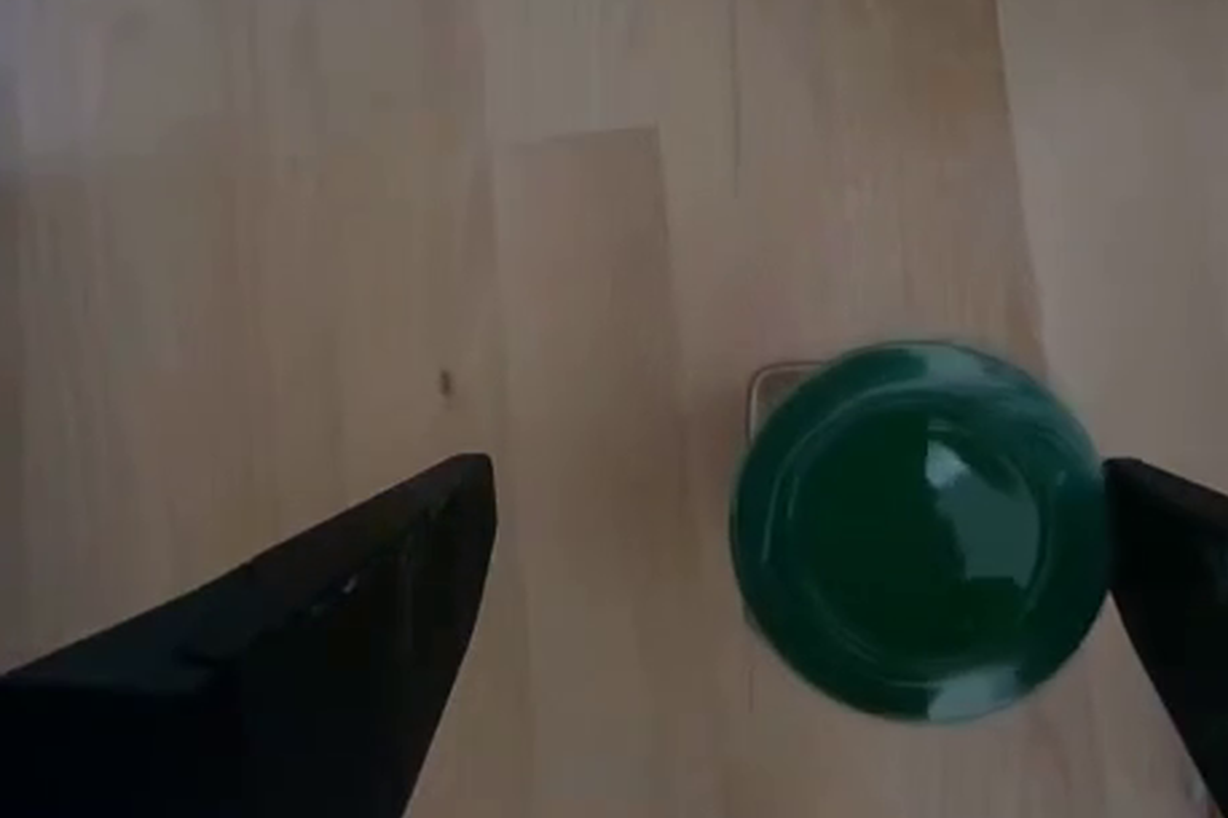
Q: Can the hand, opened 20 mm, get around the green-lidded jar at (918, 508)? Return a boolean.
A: False
